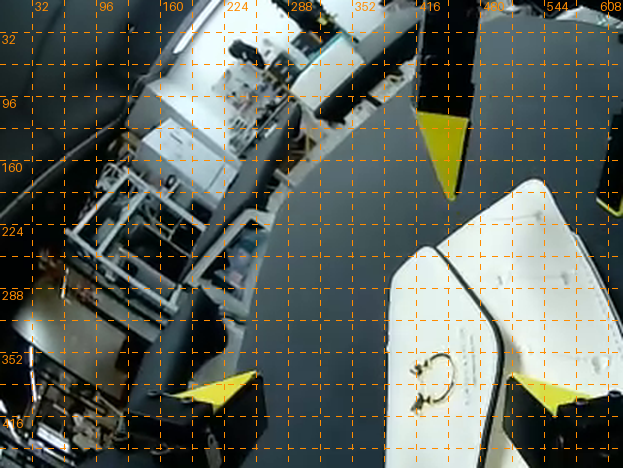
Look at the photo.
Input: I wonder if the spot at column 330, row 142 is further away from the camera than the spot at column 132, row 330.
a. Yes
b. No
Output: a
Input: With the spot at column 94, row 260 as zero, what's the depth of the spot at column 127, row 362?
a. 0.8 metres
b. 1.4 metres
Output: b
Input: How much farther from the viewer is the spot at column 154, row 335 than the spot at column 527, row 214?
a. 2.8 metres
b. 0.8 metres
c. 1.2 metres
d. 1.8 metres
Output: a
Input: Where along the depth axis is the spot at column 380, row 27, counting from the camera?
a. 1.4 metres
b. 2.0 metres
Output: b
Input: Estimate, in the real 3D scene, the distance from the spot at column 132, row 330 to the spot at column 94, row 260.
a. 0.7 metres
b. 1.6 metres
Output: a
